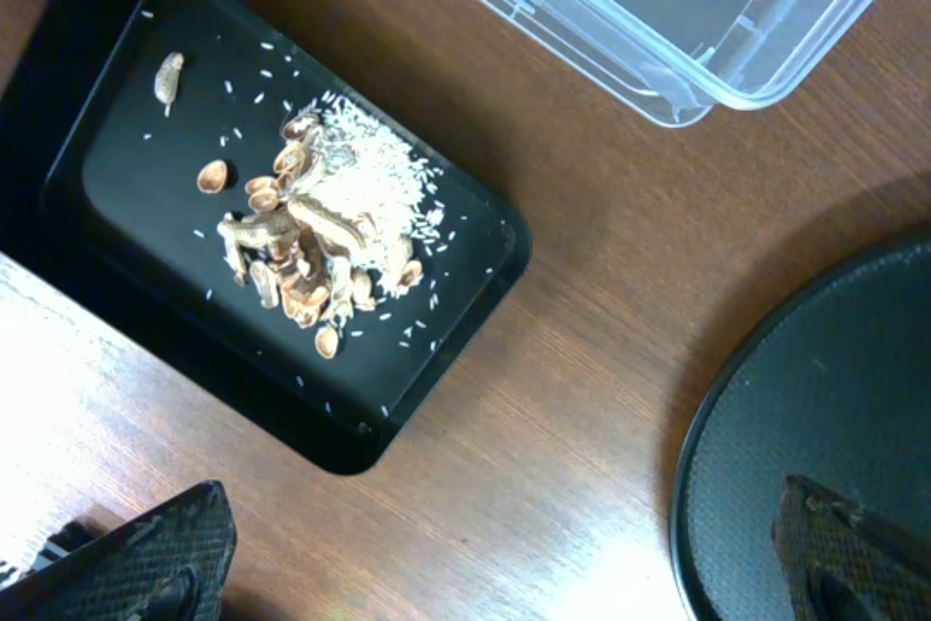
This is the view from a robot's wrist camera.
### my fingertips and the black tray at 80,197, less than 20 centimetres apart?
Nope.

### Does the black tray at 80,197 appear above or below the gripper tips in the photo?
Above.

